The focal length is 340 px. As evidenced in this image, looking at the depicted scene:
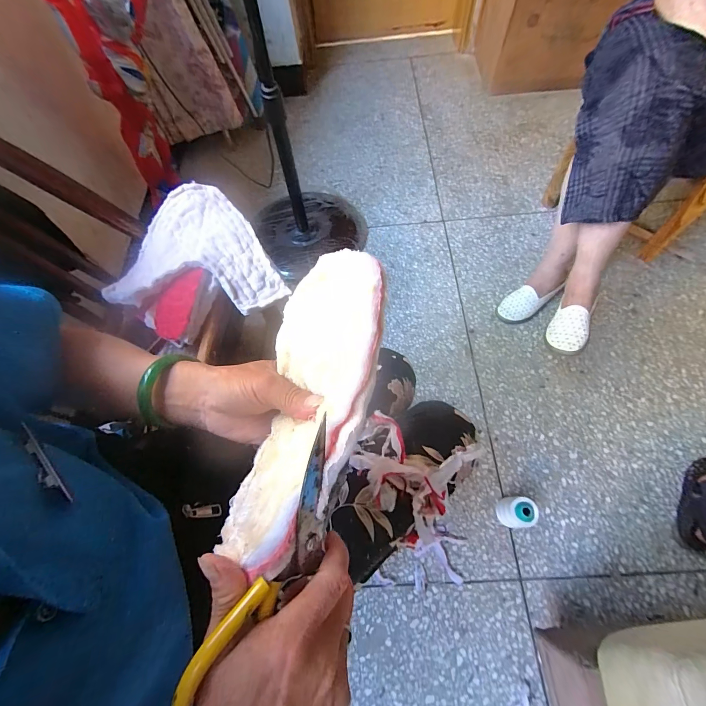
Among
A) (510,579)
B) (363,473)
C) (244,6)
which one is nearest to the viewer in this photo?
(363,473)

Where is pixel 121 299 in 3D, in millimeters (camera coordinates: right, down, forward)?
(-419, -97, 618)

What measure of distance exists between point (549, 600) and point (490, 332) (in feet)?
2.05

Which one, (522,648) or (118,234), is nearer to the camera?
(522,648)

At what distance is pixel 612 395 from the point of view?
863 mm

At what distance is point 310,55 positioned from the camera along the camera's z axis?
5.122 feet

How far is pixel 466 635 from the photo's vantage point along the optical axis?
0.67m

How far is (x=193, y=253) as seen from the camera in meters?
0.64

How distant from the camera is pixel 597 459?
800 millimetres

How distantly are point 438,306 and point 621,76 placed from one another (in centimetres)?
58.6

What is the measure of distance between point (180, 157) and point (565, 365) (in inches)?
60.69

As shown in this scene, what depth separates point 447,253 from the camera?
1.10 metres

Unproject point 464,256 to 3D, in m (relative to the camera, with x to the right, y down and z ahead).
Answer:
(0.355, -0.307, 1.090)

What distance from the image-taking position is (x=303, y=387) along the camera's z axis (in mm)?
266

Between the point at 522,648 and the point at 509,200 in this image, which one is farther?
the point at 509,200

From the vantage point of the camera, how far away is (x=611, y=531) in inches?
28.93

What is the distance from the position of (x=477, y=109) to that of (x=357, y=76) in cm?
60.3

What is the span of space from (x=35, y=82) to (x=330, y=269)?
1.03 metres

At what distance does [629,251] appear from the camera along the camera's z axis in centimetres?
101.7

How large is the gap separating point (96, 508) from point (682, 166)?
110.6 cm

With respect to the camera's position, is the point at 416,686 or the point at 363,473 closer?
the point at 363,473

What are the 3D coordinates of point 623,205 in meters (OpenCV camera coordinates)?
(0.506, -0.276, 0.636)

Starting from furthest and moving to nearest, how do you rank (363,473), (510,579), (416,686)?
1. (510,579)
2. (416,686)
3. (363,473)
